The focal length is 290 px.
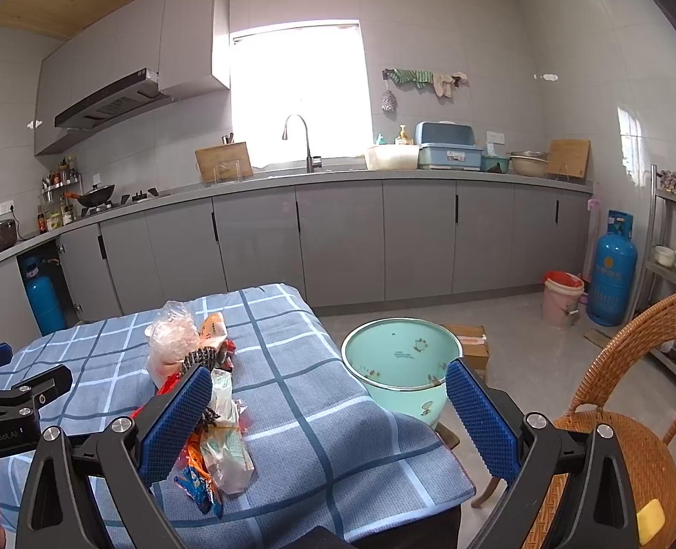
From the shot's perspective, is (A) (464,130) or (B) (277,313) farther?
(A) (464,130)

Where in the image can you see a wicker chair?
[629, 424]

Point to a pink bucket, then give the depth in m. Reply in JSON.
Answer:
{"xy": [560, 298], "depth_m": 1.185}

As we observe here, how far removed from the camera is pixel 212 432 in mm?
257

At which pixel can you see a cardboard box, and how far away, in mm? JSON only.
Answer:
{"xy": [469, 344], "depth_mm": 984}

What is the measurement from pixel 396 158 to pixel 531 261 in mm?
1088

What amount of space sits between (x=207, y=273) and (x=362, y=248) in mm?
833

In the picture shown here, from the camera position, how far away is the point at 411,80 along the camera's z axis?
1.59 meters

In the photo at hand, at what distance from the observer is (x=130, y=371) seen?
1.364ft

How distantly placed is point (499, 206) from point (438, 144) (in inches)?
19.63

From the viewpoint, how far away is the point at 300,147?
1769 mm

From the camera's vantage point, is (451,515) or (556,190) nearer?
(451,515)

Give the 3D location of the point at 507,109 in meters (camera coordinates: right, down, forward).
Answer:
(1.340, -1.303, 1.704)

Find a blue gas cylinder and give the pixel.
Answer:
[609,274]

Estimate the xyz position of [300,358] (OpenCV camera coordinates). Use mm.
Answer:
(-63, 142, 469)

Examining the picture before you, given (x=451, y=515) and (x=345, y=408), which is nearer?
(x=451, y=515)

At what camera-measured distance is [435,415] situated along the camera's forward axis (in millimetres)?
442

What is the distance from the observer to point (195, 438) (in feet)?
0.81

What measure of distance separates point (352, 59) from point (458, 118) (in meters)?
0.86

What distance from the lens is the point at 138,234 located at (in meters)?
1.32

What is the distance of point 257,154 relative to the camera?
175.6cm

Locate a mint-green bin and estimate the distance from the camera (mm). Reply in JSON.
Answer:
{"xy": [399, 363], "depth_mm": 601}
